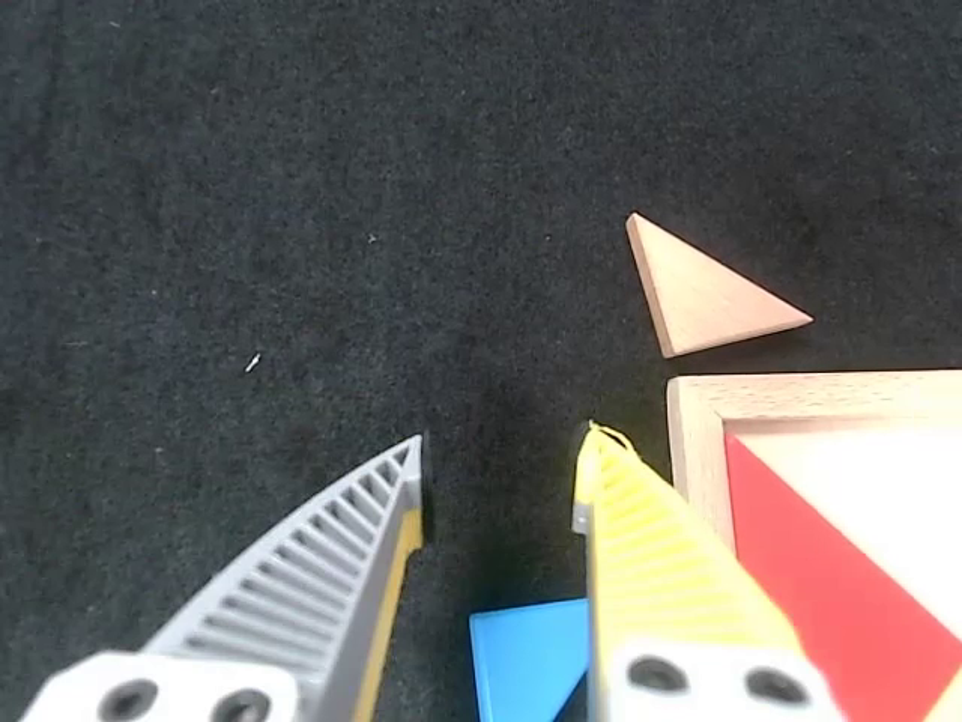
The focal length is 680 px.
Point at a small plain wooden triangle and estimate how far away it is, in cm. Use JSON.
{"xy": [699, 292], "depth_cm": 15.6}
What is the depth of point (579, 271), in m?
0.164
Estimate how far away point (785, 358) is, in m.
0.163
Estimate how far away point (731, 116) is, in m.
0.175
